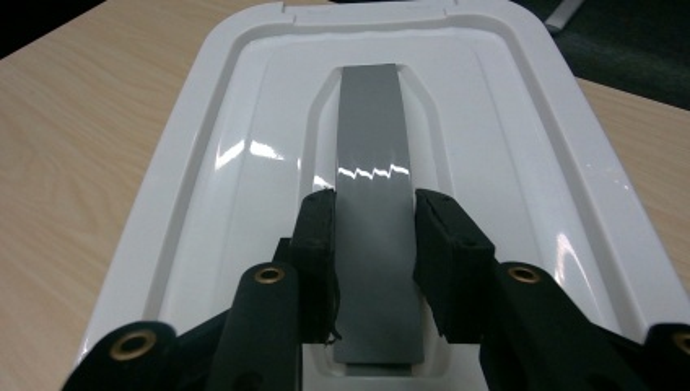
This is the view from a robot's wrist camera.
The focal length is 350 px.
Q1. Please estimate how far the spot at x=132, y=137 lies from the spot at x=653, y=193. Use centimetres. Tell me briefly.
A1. Taking depth into account, the spot at x=132, y=137 and the spot at x=653, y=193 are 44.1 cm apart.

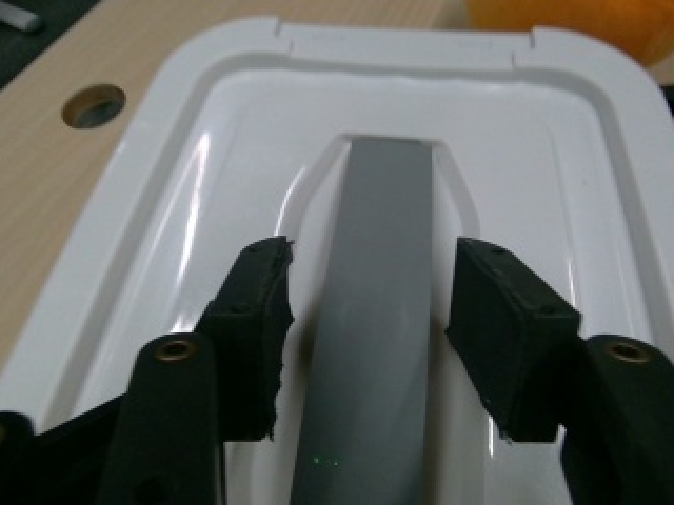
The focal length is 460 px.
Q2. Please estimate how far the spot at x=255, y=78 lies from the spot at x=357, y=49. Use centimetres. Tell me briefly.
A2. Taking depth into account, the spot at x=255, y=78 and the spot at x=357, y=49 are 4.0 cm apart.

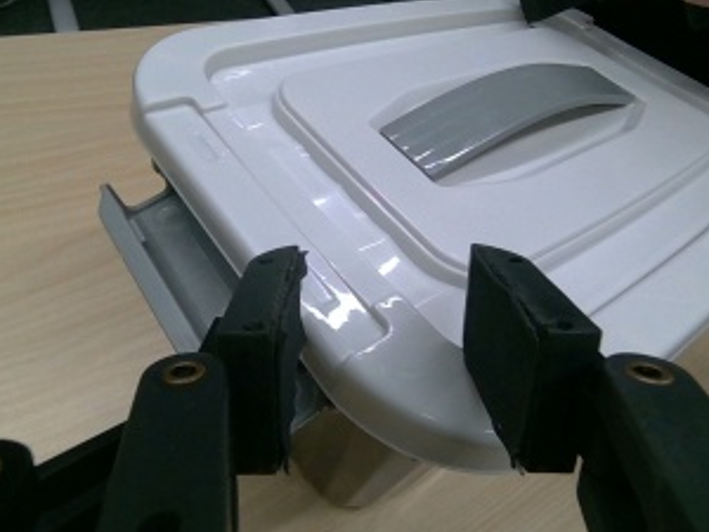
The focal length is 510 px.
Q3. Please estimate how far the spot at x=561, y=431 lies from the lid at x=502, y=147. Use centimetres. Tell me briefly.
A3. Taking depth into account, the spot at x=561, y=431 and the lid at x=502, y=147 are 13.0 cm apart.

